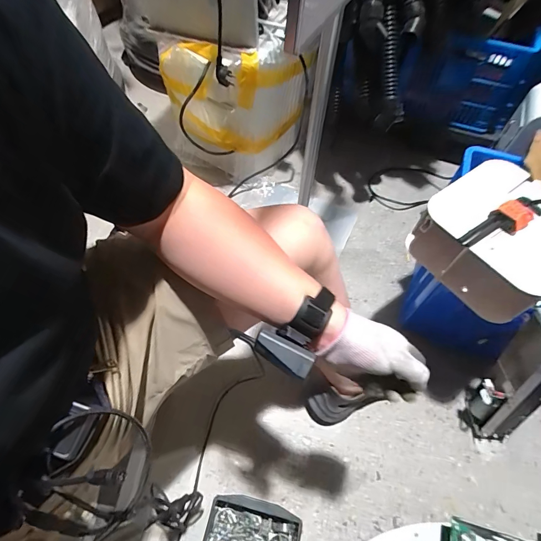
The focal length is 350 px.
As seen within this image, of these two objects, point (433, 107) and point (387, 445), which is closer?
point (387, 445)

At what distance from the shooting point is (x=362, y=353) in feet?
1.216

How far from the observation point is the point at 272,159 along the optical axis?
47.89 inches

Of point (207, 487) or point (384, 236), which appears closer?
point (207, 487)

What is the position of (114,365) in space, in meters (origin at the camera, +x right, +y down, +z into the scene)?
(-0.177, 0.107, 0.395)

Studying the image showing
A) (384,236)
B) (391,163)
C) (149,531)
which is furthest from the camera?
(391,163)

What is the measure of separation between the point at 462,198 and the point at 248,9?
642 mm

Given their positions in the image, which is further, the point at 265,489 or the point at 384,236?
the point at 384,236

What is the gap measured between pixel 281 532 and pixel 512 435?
22.52 inches

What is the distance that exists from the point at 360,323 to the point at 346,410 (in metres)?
0.479

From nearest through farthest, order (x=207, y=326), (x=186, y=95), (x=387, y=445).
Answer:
(x=207, y=326) < (x=387, y=445) < (x=186, y=95)

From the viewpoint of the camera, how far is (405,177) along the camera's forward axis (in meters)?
1.252

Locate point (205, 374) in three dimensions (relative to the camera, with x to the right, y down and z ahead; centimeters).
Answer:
(-16.0, 25.7, 85.4)

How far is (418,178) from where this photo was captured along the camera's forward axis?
1.249 meters

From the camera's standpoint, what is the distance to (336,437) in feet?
2.611

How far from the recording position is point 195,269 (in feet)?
1.275

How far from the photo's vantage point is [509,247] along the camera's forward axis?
22.76 inches

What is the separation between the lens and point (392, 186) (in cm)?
120.5

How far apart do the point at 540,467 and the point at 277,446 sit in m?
0.586

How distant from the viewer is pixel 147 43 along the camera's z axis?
134.7 centimetres

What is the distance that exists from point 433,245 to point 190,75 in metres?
0.700

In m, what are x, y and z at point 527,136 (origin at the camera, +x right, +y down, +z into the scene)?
(0.678, -0.353, 0.915)

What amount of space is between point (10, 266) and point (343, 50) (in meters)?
0.951
